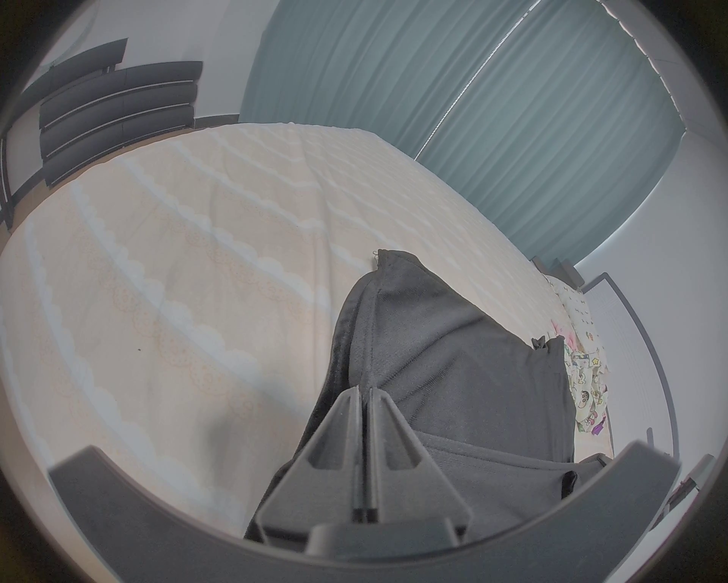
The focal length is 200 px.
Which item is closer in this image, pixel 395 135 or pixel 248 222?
pixel 248 222

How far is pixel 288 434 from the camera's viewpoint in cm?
9.6

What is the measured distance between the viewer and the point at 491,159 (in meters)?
1.046

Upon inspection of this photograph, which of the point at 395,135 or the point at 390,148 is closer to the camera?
the point at 390,148

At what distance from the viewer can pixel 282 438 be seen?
9.4cm

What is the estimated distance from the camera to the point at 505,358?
0.799ft

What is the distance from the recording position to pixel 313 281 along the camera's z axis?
0.172 metres

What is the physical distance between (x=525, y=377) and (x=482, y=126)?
4.903ft

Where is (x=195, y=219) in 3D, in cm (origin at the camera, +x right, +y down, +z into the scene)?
(-16.1, -7.0, 14.7)

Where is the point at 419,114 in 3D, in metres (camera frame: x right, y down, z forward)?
(0.379, -1.196, 1.015)

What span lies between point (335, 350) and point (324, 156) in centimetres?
41.1

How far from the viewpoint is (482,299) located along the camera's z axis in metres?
0.320

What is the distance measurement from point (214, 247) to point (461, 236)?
510 mm

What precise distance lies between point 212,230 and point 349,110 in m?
1.596

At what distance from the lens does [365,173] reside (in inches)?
16.25

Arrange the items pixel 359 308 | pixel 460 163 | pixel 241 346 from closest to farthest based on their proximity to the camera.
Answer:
pixel 241 346, pixel 359 308, pixel 460 163

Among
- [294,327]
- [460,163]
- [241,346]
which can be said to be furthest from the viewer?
[460,163]

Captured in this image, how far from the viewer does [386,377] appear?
137 mm

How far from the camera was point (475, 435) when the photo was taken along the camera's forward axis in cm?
14.4

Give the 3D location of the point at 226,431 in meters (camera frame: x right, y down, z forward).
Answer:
(-0.077, 0.078, 0.082)

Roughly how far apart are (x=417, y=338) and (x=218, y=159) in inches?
13.91

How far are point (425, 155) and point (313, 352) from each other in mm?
1539

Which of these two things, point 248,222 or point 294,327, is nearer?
point 294,327
